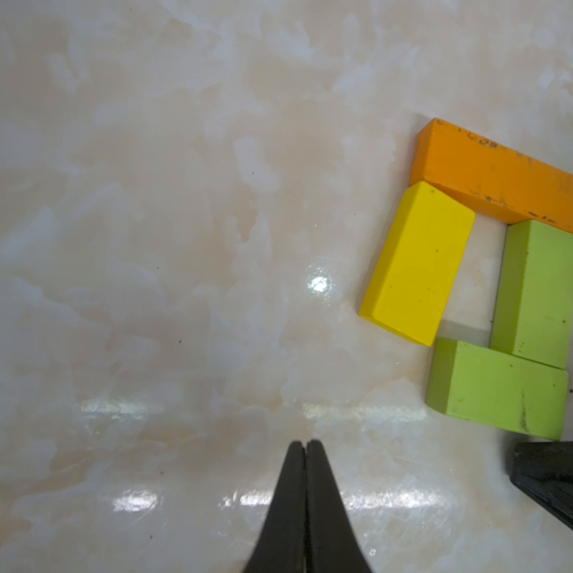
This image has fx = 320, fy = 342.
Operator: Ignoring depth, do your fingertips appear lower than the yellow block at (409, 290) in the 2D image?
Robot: yes
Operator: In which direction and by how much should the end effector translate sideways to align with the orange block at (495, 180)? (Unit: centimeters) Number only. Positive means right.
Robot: +8.6
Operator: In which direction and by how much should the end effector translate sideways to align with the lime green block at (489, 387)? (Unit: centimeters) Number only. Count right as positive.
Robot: +7.7
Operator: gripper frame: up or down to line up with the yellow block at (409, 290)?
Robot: up
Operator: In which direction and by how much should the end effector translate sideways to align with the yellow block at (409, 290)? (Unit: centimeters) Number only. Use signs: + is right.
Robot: +4.2
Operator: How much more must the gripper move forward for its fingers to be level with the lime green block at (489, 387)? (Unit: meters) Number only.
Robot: 0.040
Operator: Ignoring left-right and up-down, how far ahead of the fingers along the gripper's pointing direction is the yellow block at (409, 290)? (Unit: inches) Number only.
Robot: 2.1
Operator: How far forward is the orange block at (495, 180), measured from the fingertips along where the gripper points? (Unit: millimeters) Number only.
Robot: 88
